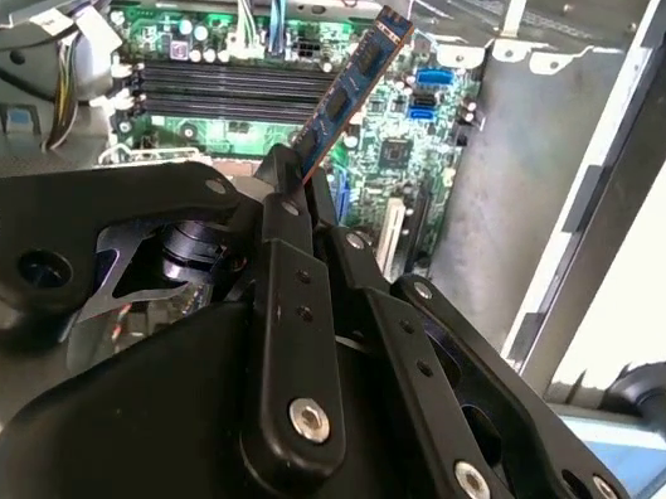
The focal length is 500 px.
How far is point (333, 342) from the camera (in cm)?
7.9
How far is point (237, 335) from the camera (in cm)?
8.0
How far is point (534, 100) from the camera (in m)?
0.274
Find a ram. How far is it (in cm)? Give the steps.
Position in the image: (355, 83)
Opposite edges: (301, 159), (401, 15)
Size in pixels = √((401 - 301)² + (159 - 15)²) = 175 px
Actual size ≈ 4.9 cm
Depth = focal length × actual size / size in pixels = 500 × 4.9 / 175 = 14.0 cm
